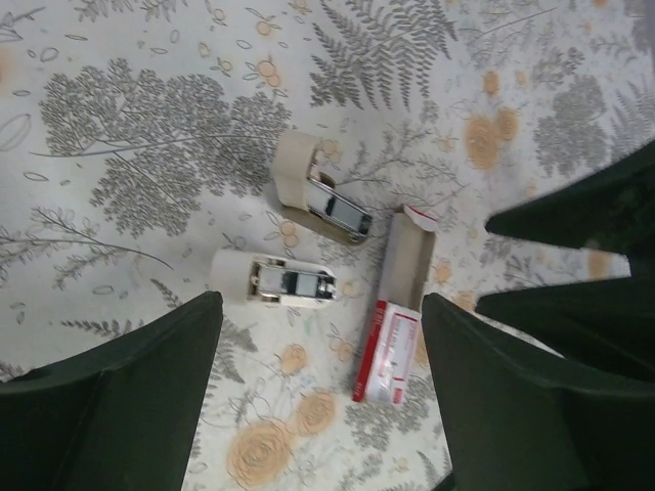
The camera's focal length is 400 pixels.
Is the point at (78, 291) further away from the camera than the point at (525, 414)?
yes
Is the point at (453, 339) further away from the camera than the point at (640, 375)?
no
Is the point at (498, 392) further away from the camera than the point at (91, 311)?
no
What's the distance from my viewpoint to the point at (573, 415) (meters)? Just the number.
0.061
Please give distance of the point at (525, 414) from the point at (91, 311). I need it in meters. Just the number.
0.190
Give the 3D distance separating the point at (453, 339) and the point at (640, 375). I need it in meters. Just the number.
0.114
